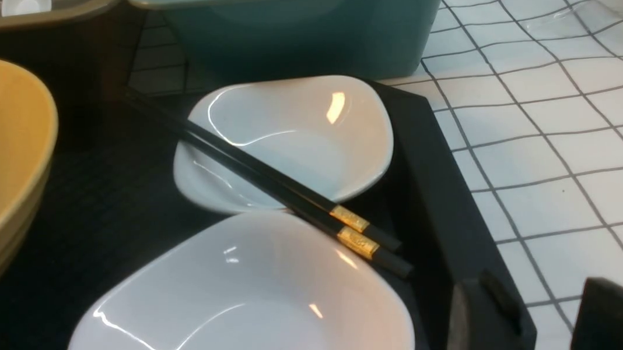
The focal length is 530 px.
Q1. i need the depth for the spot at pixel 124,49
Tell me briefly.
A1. The camera is 0.396 meters from the spot at pixel 124,49.

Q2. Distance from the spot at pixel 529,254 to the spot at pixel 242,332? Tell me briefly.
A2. ~0.144 meters

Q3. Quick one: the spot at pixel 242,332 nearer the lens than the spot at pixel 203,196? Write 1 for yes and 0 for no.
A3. 1

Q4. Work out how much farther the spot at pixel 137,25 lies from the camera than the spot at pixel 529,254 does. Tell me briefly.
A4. It's 0.189 meters deeper.

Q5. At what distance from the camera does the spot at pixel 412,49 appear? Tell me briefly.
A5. Roughly 0.369 meters from the viewpoint.

